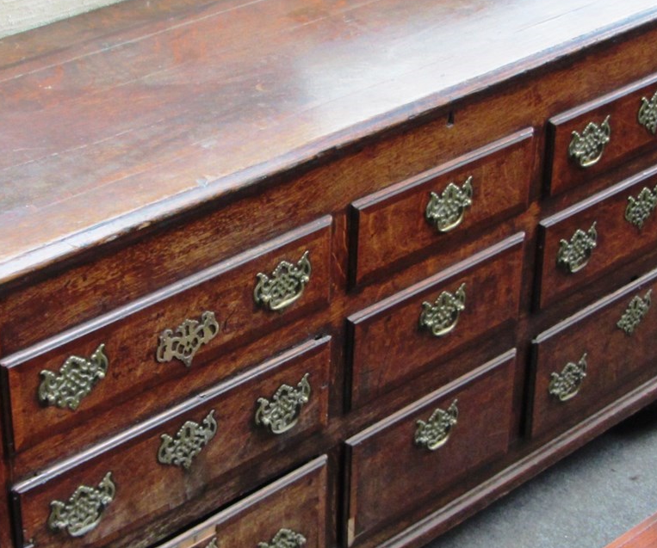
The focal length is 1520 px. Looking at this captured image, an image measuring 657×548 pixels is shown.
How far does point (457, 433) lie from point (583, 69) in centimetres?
59

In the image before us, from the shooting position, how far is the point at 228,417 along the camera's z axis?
6.57 ft

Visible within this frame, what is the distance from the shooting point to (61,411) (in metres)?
1.77

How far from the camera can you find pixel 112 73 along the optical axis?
2.07 m

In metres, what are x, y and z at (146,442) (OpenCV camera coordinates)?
(-0.23, 0.21, 1.90)

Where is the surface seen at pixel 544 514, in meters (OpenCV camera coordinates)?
(0.38, 0.42, 2.68)

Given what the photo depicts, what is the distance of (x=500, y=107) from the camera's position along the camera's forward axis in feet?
7.21

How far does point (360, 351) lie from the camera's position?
2.16 m

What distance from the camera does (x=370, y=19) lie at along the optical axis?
2276 millimetres

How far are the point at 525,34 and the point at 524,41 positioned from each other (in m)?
0.03

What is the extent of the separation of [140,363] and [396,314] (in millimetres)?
482

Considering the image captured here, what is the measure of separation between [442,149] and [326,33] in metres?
0.25

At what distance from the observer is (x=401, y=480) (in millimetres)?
2353

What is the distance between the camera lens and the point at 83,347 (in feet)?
5.77

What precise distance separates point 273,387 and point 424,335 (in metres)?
0.31

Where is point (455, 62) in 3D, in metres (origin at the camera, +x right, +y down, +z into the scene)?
(0.18, -0.30, 2.16)

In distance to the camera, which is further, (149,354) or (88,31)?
(88,31)

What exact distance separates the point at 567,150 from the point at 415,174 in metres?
0.34

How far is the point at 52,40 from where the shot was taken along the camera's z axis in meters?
2.17
